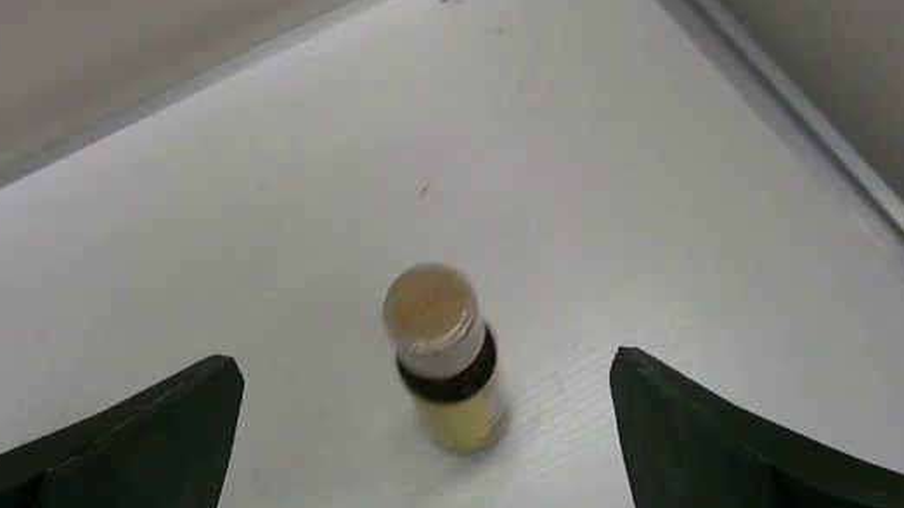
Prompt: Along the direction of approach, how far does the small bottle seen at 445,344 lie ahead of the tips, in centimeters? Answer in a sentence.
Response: The along-axis distance from the fingertips to the small bottle seen at 445,344 works out to 3.0 cm.

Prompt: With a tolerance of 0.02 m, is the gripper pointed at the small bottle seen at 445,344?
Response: nope

